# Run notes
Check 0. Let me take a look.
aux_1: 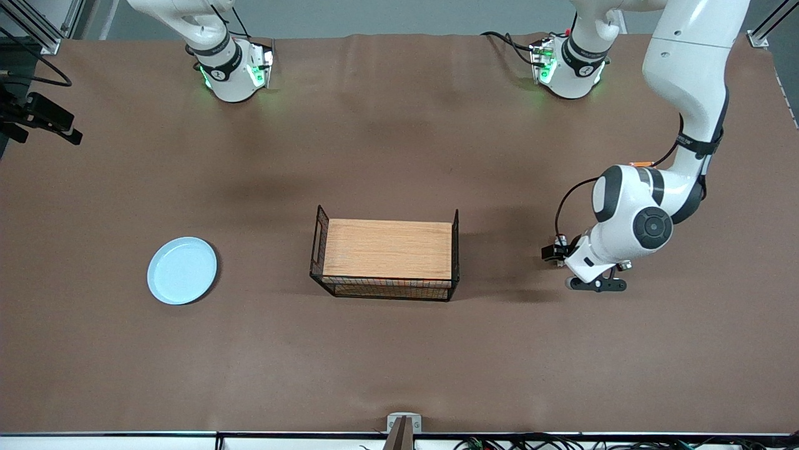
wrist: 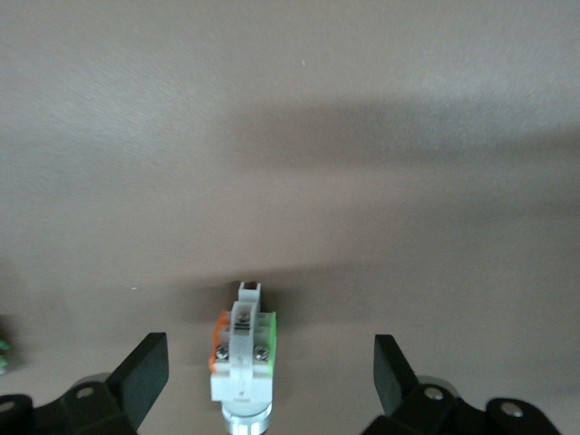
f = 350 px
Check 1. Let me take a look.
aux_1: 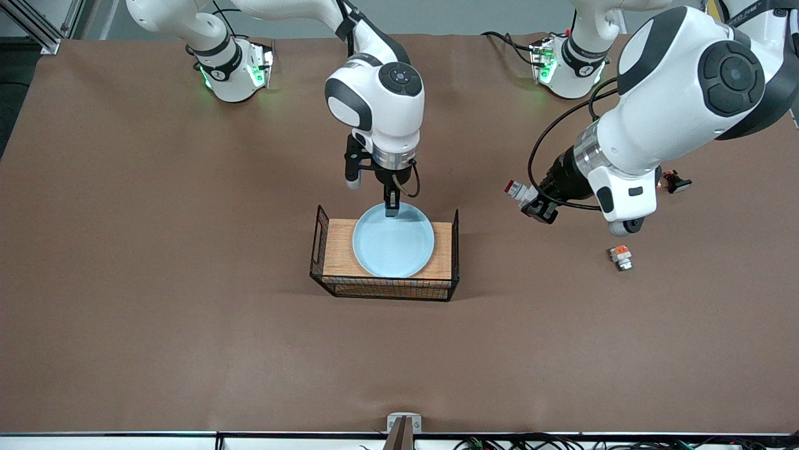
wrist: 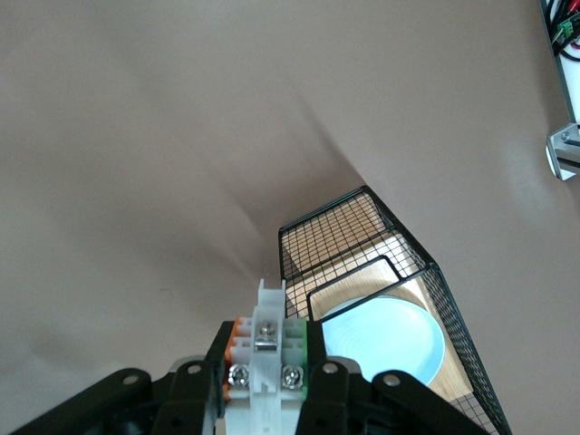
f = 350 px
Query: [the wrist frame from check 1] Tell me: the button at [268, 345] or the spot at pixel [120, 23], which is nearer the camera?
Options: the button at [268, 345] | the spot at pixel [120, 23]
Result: the button at [268, 345]
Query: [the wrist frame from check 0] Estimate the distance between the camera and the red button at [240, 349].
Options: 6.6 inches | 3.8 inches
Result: 6.6 inches
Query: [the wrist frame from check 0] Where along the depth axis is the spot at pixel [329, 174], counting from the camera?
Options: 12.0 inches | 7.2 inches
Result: 7.2 inches
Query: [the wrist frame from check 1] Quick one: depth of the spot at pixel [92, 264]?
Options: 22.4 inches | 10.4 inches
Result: 22.4 inches
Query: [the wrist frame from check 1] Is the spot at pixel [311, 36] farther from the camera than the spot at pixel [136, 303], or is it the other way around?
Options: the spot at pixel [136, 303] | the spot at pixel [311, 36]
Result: the spot at pixel [136, 303]
